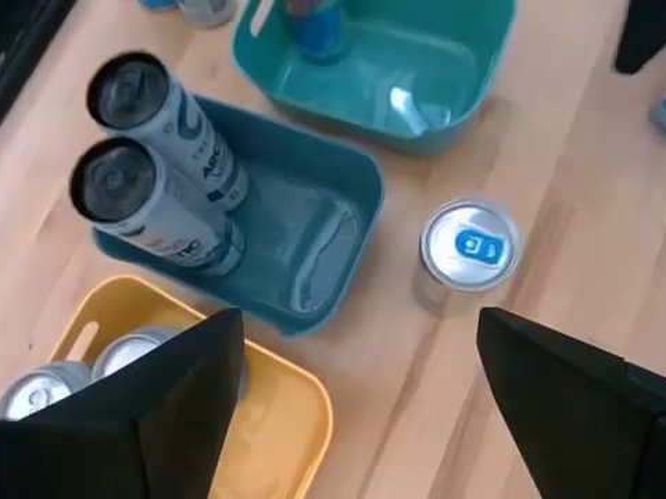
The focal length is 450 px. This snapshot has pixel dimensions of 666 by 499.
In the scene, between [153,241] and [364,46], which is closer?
[153,241]

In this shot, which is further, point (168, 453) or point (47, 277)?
point (47, 277)

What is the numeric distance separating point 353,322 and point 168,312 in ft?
0.52

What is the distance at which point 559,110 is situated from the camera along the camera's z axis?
1.302 feet

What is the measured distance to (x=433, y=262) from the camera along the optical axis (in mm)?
243

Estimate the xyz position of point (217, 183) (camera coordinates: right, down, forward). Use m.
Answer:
(-0.091, -0.052, 0.352)

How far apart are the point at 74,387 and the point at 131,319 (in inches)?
4.07

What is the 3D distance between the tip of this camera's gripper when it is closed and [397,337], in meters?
0.27

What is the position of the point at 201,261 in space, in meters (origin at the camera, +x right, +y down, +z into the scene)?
(-0.100, 0.009, 0.340)

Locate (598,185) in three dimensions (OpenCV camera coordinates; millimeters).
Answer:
(220, -54, 377)

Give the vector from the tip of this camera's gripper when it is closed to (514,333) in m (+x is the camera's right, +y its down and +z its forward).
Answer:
(0.029, -0.003, -0.018)

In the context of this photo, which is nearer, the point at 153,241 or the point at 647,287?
the point at 153,241

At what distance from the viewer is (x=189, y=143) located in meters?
0.29

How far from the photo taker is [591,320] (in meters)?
0.35

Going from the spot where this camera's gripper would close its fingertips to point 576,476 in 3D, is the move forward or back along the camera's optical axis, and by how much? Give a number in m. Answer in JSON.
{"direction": "back", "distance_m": 0.036}

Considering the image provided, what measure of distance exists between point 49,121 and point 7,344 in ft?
0.76

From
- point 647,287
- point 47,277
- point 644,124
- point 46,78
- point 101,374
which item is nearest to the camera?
point 101,374

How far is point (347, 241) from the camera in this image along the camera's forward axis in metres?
0.39

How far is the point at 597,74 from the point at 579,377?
1.376 feet

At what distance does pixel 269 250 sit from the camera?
1.294ft

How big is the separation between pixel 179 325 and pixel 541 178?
33.3 cm

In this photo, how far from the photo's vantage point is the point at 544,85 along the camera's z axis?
1.326ft

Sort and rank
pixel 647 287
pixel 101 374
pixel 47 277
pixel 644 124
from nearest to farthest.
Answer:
pixel 101 374
pixel 647 287
pixel 644 124
pixel 47 277

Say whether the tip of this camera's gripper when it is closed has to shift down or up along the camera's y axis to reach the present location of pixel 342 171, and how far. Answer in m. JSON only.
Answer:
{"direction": "up", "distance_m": 0.082}

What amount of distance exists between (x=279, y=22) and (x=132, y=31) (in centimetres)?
18.5

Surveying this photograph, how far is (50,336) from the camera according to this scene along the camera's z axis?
40.4 cm

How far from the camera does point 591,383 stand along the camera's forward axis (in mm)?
70
